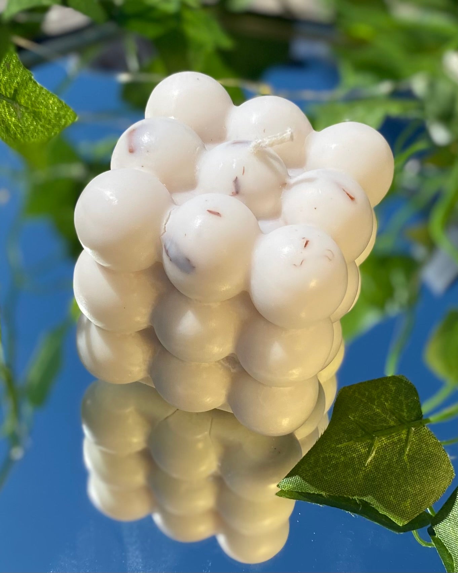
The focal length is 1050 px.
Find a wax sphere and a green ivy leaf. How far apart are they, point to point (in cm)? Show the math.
Wax sphere: at (209, 247), depth ≈ 23.2 cm
Green ivy leaf: at (374, 455), depth ≈ 25.3 cm
Offset in the image plane ≈ 6.3 cm
Depth offset = 25.3 - 23.2 = 2.1 cm
Total distance = √(offset in the image plane² + depth offset²) = √(6.3² + 2.1²) = 6.6 cm
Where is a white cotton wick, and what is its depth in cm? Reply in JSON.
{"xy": [272, 140], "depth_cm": 25.0}
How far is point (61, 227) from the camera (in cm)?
35.2
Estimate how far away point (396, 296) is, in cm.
33.8
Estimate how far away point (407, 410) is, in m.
0.26
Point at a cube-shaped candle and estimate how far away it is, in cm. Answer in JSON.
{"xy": [226, 252], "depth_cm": 23.3}
